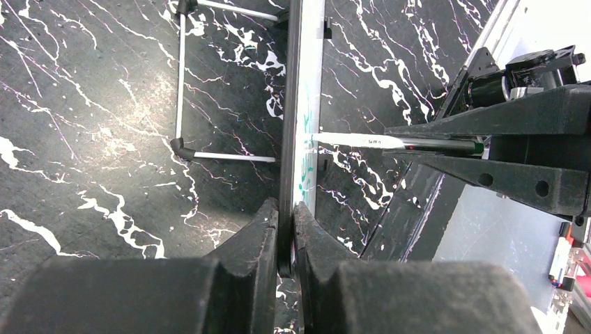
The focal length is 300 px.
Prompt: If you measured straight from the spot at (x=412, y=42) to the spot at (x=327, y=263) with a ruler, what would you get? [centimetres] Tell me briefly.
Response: The real-world distance between the spot at (x=412, y=42) and the spot at (x=327, y=263) is approximately 46.8 centimetres.

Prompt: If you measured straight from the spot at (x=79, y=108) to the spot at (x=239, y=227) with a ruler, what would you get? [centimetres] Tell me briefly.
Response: The real-world distance between the spot at (x=79, y=108) and the spot at (x=239, y=227) is approximately 17.6 centimetres.

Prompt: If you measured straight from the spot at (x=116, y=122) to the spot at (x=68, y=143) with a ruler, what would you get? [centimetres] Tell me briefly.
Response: The real-world distance between the spot at (x=116, y=122) and the spot at (x=68, y=143) is approximately 3.9 centimetres.

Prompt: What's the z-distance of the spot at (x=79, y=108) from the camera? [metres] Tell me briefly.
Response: The depth of the spot at (x=79, y=108) is 0.247 metres.

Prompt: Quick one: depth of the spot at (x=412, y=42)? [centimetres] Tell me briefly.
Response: Looking through the camera, the spot at (x=412, y=42) is about 45.0 centimetres away.

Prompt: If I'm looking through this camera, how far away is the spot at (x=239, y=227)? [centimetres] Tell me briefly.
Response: From the viewpoint of this photo, the spot at (x=239, y=227) is 30.9 centimetres away.

